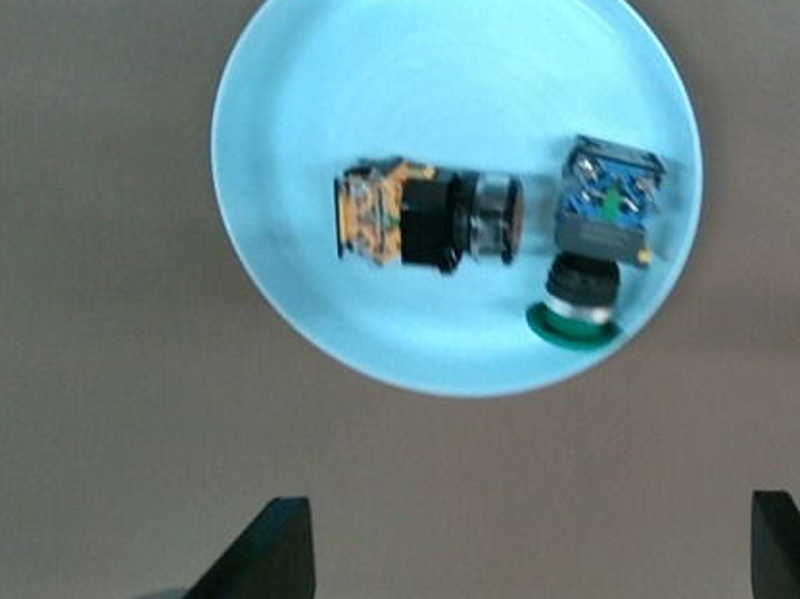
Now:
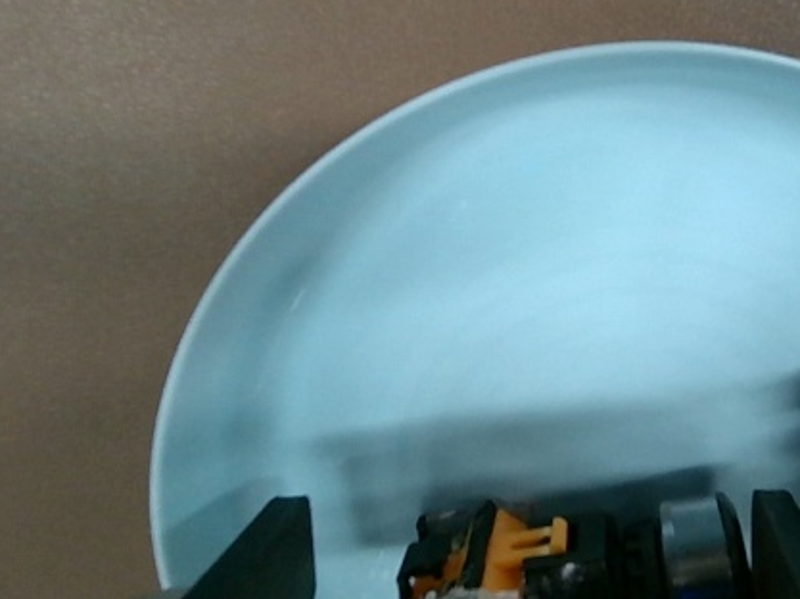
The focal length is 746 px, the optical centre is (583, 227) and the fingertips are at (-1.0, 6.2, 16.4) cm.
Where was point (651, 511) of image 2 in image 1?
[475, 174]
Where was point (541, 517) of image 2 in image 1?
[422, 164]
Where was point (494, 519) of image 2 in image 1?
[399, 162]
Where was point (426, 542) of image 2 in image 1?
[361, 164]
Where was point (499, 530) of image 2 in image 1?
[401, 165]
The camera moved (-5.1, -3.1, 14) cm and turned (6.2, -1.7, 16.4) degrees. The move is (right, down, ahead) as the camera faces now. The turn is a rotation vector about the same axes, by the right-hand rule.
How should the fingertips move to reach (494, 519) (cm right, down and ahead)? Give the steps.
In image 1: (399, 162)
Lens distortion: small
With the camera's turn undone = (399, 162) rotated by (-6.2, 1.7, -16.4) degrees = (423, 293)
Shift in y = 293 - 519 = -226 px
Pixels from centre = 293 - 227 = 66 px
Depth = (focal length × move down - pixels from centre × move ahead) / shift = (746 × (-3.1) - 66 × 14) / (-226) = (-2312.6 - 924) / (-226) = -3236.6 / (-226) = 14.3 cm
Right of the camera = (x - centre x) × depth / focal length = (494 - 583) × 14.3 / 746 = -1.7 cm
Down from the camera = (y - centre y) × depth / focal length = (519 - 227) × 14.3 / 746 = 5.6 cm
Offset = (right, down, depth) - fingertips = (-1.7, 5.6, 14.3) - (-1.0, 6.2, 16.4) = (-0.7, -0.6, -2.1) cm
Is that point where the fingertips would close? yes
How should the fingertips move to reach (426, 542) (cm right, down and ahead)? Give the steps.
In image 1: (361, 164)
Lens distortion: small
With the camera's turn undone = (361, 164) rotated by (-6.2, 1.7, -16.4) degrees = (387, 306)
Shift in y = 306 - 542 = -236 px
Pixels from centre = 306 - 227 = 79 px
Depth = (focal length × move down - pixels from centre × move ahead) / shift = (746 × (-3.1) - 79 × 14) / (-236) = (-2312.6 - 1106) / (-236) = -3418.6 / (-236) = 14.5 cm
Right of the camera = (x - centre x) × depth / focal length = (426 - 583) × 14.5 / 746 = -3.1 cm
Down from the camera = (y - centre y) × depth / focal length = (542 - 227) × 14.5 / 746 = 6.1 cm
Offset = (right, down, depth) - fingertips = (-3.1, 6.1, 14.5) - (-1.0, 6.2, 16.4) = (-2.1, -0.1, -1.9) cm
Is that point where the fingertips would close? maybe
